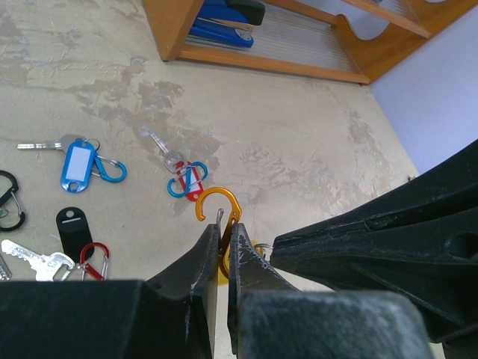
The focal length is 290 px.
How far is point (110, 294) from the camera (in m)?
0.03
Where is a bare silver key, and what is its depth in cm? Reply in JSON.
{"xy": [47, 265], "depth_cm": 22.4}
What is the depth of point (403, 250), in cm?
10.0
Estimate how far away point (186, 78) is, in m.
0.38
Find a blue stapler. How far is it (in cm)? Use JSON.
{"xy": [246, 11], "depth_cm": 41.3}
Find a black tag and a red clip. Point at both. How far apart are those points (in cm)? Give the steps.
Black tag: pixel (72, 224), depth ≈ 24.5 cm
Red clip: pixel (88, 268), depth ≈ 23.6 cm
Offset across the image ≈ 4.0 cm
Depth offset = 24.5 - 23.6 = 0.9 cm
Distance = √(offset across the image² + depth offset²) = √(4.0² + 0.9²) = 4.1 cm
